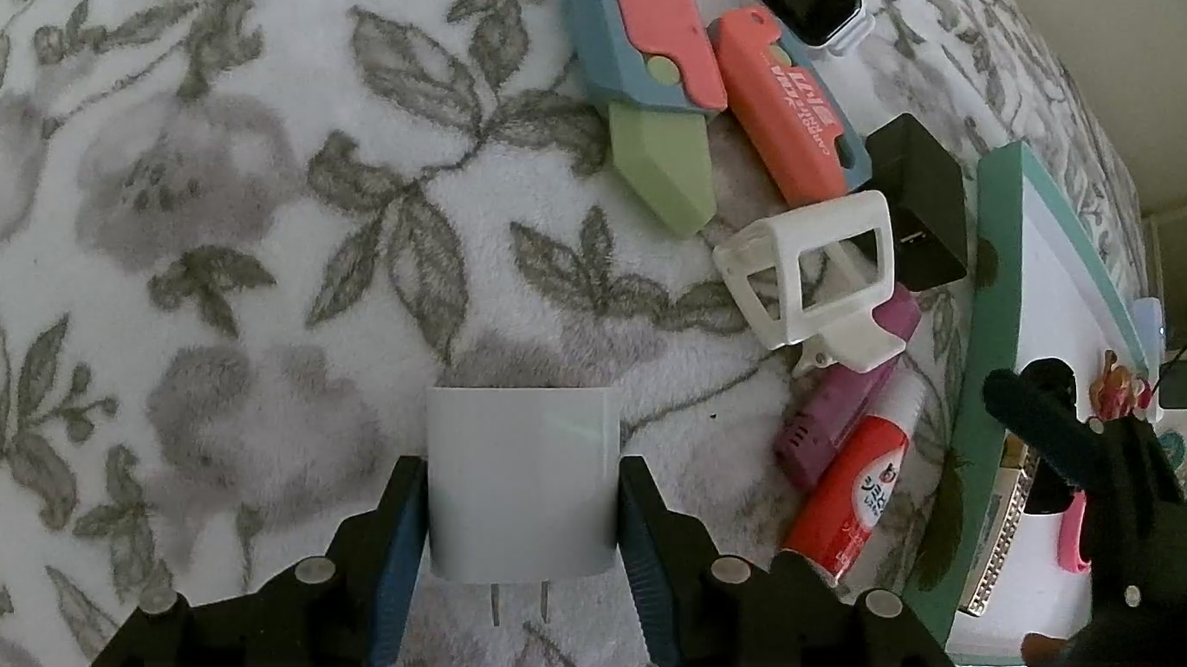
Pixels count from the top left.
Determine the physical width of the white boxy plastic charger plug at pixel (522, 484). approximately 4.0 centimeters
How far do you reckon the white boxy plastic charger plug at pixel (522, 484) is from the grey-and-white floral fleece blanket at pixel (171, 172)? approximately 12.8 centimeters
